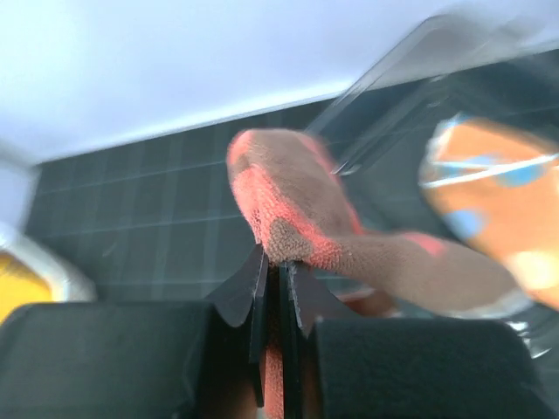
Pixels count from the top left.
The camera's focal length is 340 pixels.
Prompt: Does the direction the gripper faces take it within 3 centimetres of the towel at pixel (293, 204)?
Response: yes

